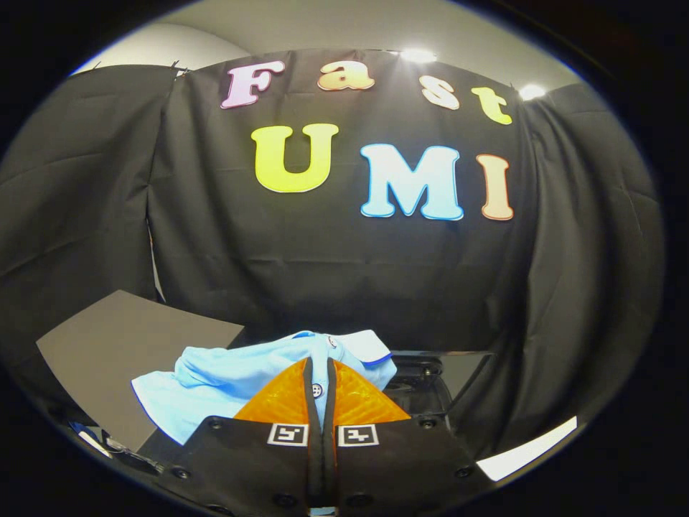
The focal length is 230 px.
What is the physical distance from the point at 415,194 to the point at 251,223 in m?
0.609

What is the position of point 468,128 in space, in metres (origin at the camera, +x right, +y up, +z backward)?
(0.500, 0.589, -0.692)

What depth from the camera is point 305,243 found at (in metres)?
0.845

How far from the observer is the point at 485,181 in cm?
73.1

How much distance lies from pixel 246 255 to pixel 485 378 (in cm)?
123.5

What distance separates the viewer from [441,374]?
12.14 inches

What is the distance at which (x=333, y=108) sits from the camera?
0.728m

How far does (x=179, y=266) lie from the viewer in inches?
32.55

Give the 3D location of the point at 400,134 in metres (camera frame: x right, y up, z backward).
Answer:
(0.211, 0.511, -0.719)

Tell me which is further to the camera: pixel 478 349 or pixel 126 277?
pixel 478 349

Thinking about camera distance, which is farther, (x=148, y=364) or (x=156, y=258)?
(x=156, y=258)

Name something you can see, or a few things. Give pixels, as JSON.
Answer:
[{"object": "dark grey board", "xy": [125, 352]}, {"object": "light blue shirt", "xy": [219, 381]}]

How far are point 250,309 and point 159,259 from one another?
1.590 feet

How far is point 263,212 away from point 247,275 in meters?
0.300

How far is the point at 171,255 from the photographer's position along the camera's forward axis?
0.802m

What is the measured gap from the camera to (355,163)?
76.4 cm

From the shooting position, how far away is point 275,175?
80.5cm
